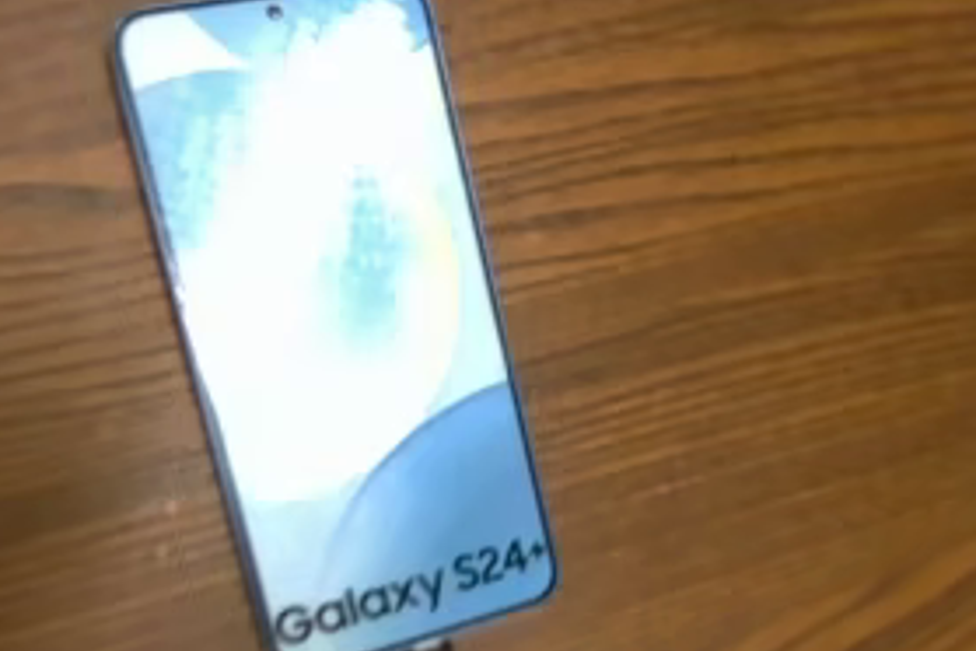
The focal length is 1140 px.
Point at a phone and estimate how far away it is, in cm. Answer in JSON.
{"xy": [285, 96], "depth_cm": 26.3}
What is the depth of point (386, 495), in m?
0.276
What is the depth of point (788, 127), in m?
0.319
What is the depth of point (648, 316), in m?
0.307
